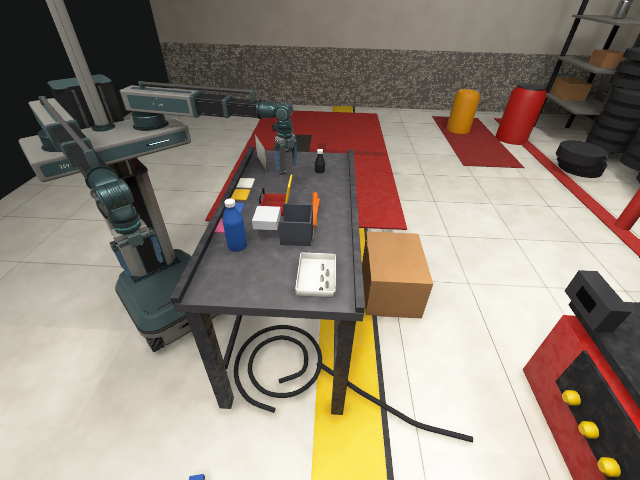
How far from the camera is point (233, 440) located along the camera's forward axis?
1563 millimetres

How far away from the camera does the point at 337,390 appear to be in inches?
59.28

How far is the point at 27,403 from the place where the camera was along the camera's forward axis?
5.498ft

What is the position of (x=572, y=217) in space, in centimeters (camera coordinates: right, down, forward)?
(233.2, -20.8, 308.1)

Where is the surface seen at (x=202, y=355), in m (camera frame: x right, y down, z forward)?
(-0.485, 0.477, 1.378)

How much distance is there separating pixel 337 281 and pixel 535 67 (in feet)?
18.475

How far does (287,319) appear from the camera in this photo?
2113 mm

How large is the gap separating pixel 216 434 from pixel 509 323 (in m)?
1.824

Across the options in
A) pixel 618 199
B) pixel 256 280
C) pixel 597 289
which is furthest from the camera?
pixel 618 199

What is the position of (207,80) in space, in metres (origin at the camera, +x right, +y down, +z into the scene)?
(-1.801, -2.554, 5.342)

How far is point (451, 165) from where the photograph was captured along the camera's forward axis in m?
3.873

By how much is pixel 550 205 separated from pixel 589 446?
247.9 cm

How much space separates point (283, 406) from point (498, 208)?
8.716 ft

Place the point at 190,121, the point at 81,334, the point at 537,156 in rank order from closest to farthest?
the point at 81,334 < the point at 537,156 < the point at 190,121

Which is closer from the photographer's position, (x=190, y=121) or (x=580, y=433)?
(x=580, y=433)

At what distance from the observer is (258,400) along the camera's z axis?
67.36 inches

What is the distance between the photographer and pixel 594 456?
1358 millimetres

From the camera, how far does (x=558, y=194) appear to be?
11.165ft

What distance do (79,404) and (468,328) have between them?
7.198 feet

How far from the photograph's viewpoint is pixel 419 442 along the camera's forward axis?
1573mm

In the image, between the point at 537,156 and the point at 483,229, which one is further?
the point at 537,156

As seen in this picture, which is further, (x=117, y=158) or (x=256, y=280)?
(x=117, y=158)

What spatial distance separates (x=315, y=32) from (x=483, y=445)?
5238 millimetres
